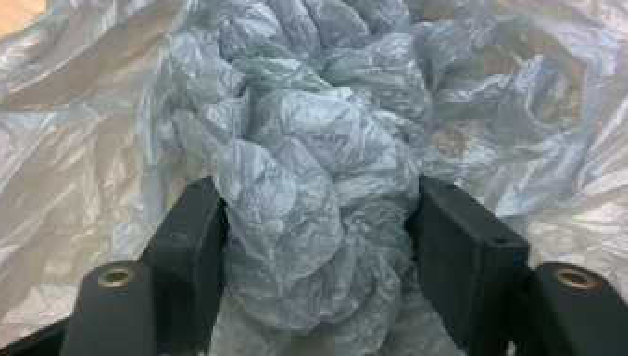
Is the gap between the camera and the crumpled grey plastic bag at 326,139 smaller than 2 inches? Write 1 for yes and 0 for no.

0

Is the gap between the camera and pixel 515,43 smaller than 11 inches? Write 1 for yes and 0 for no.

1

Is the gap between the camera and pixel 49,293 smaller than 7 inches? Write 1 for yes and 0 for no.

1

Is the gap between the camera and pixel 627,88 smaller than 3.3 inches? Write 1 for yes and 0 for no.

0

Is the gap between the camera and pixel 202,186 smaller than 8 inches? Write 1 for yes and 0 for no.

1

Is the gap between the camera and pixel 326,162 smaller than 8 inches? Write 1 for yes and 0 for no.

1

